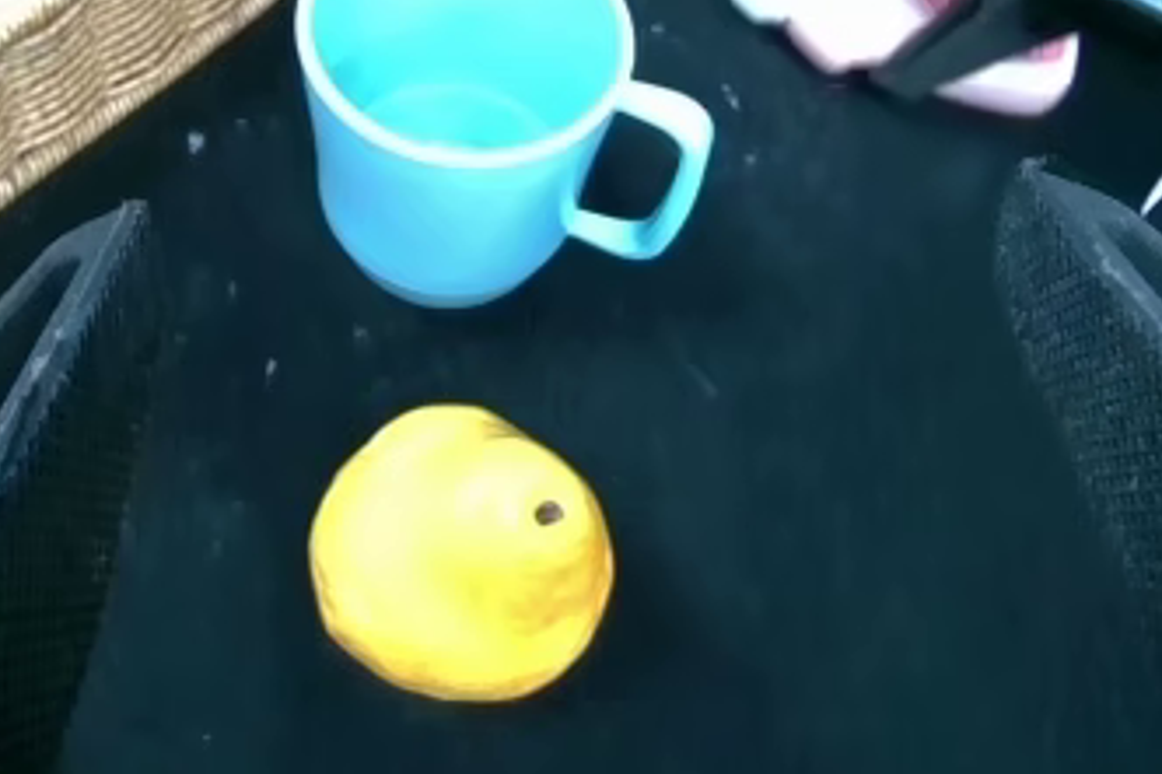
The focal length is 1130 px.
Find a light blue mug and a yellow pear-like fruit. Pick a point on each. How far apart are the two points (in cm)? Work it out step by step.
Light blue mug: pixel (460, 22), depth: about 31.8 cm
Yellow pear-like fruit: pixel (460, 548), depth: about 23.9 cm
Gap in the image plane: about 12.8 cm
Depth gap = 31.8 - 23.9 = 7.9 cm
Total distance = sqrt(gap in the image plane^2 + depth gap^2) = sqrt(12.8^2 + 7.9^2) = 15.0 cm
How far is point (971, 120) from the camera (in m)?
0.392
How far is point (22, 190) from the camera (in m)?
0.342
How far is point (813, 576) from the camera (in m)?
0.311
